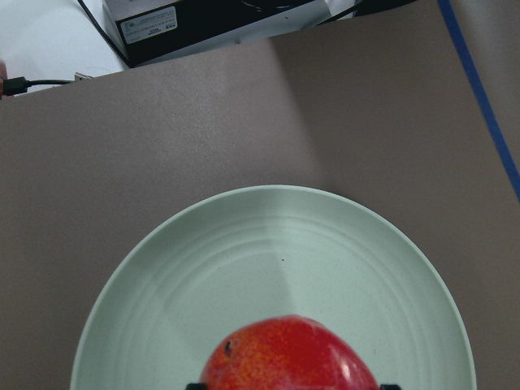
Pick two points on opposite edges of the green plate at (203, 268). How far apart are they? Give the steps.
Actual span ≈ 20.7 cm
Opposite edges: (104, 287), (446, 287)
Span in pixels = 446 - 104 = 342 px
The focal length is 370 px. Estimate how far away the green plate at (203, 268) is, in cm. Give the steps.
Distance from the camera = focal length × actual span / span in pixels = 370 × 20.7 / 342 = 22.4 cm
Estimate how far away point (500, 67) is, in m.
0.314
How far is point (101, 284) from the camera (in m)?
0.240
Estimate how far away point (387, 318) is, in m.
0.250
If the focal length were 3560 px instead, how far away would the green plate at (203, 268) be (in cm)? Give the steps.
Distance from the camera = focal length × actual span / span in pixels = 3560 × 20.7 / 342 = 215.5 cm
